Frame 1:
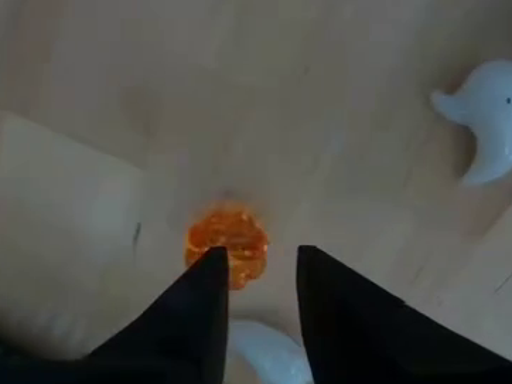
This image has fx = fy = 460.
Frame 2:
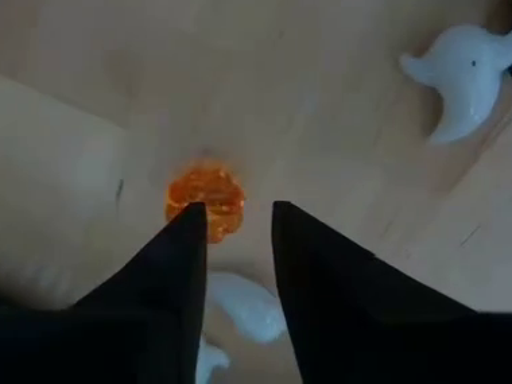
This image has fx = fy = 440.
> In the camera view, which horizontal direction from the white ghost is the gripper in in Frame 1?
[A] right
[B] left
B
